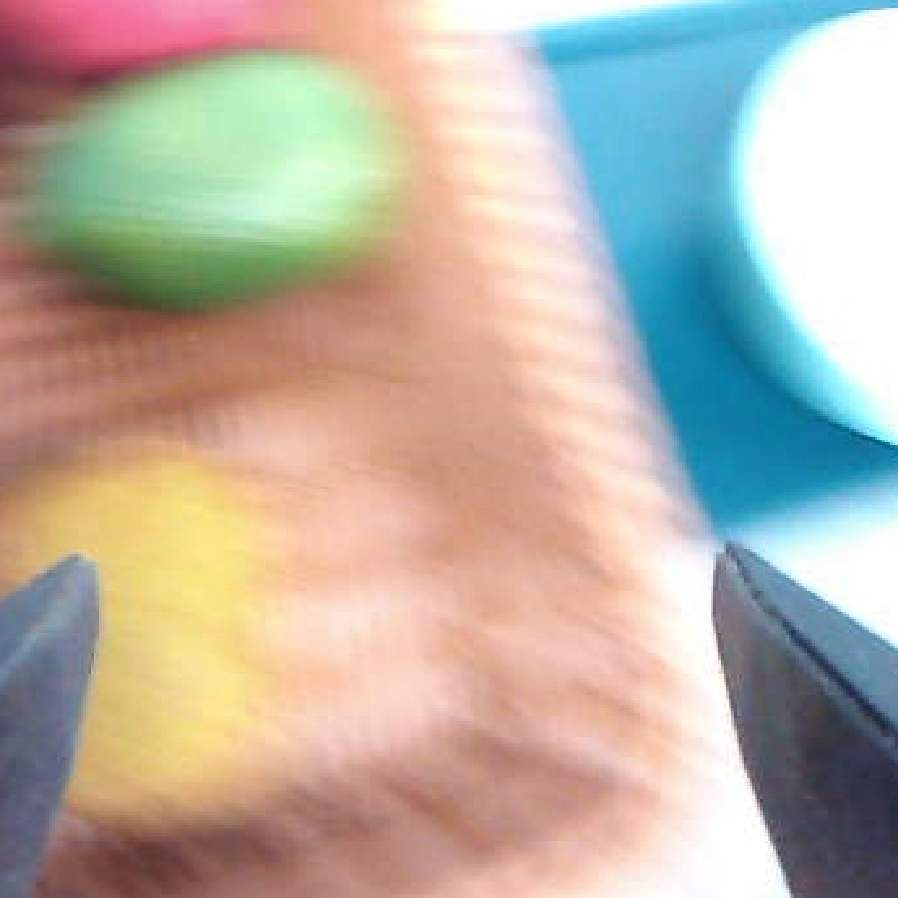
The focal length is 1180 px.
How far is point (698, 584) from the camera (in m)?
0.294
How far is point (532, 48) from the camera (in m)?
0.352
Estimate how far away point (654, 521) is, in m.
0.235
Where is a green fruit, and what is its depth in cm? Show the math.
Position in the image: (225, 180)
Edge pixels: (29, 228), (403, 135)
Span in the image = √((403 − 29)² + (228 − 135)²) = 385 px
Actual span ≈ 8.8 cm
Distance from the camera = focal length × actual span ÷ span in the image = 1180 × 8.8 ÷ 385 = 27.0 cm
